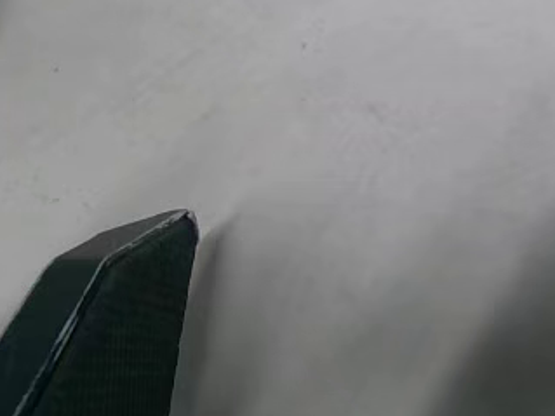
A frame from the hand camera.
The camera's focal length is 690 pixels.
Prompt: Estimate the true distance between the point at (x=106, y=308) and the point at (x=147, y=347). Give it in inches.
Response: 0.4

Prompt: Could you tell me how far apart the point at (x=195, y=148) and the point at (x=275, y=100) really are, in inches?
Response: 0.7

Prompt: How far away does the point at (x=195, y=148) sit from the point where this was shot, in inches?
Response: 5.2

Prompt: Which would the camera see as farther away: the point at (x=399, y=354) or the point at (x=106, y=308)?
Response: point at (x=399, y=354)

